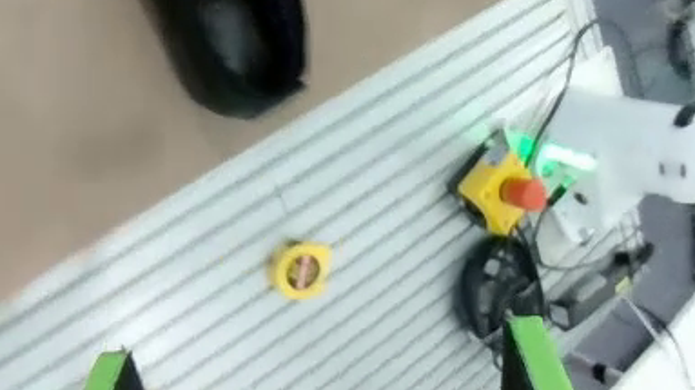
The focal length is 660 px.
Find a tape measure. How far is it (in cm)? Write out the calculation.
Pixel: (300, 263)
Endpoints: (300, 242), (300, 300)
Size in pixels = 300 - 242 = 58 px
Real size ≈ 6.2 cm
Distance from the camera = focal length * real size / size in pixels = 660 * 6.2 / 58 = 70.6 cm
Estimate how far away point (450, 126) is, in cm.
77.1
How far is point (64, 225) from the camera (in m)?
0.434
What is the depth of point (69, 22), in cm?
41.4
